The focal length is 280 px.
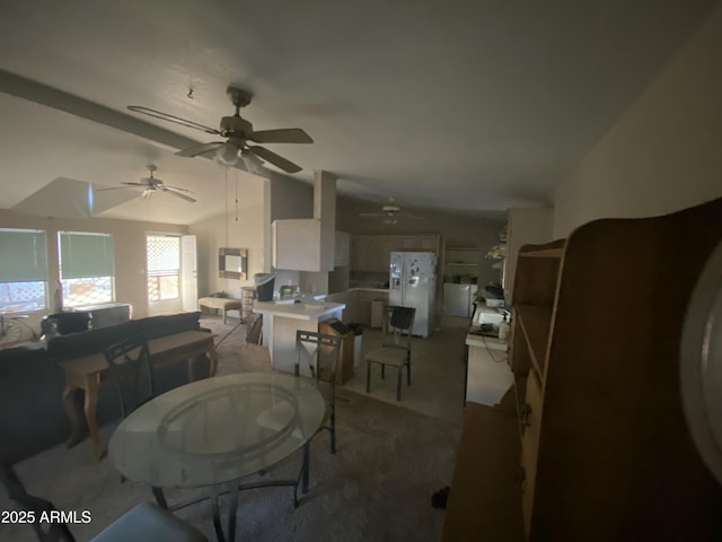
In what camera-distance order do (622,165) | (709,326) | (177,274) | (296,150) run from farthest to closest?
(177,274) → (296,150) → (622,165) → (709,326)

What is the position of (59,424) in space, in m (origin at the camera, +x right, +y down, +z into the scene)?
(-2.50, 1.26, 2.30)

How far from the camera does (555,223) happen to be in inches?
115

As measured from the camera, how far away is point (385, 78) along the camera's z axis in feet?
4.70

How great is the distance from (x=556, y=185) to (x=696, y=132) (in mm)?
2460

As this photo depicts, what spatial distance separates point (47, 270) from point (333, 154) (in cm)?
629

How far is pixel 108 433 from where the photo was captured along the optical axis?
243cm

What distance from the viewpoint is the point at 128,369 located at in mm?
2178

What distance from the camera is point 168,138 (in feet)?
10.2

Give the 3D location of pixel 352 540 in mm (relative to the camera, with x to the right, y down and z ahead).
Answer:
(-48, 1539, 1589)

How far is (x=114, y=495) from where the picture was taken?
6.07 feet

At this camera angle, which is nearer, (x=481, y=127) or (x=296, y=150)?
(x=481, y=127)

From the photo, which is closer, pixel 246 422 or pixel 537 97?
pixel 537 97

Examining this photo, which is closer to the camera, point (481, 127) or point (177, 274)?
point (481, 127)

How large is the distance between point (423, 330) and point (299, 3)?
16.7ft

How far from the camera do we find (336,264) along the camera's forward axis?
18.4 ft

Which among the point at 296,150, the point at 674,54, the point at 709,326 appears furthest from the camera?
the point at 296,150

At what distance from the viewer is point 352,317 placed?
602 cm

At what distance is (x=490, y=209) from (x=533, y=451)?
5017 millimetres

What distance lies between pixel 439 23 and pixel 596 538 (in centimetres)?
159

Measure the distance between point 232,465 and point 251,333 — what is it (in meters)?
3.76

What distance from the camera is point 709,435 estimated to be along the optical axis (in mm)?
518

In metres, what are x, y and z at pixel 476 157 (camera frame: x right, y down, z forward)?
(1.00, -0.98, 2.39)
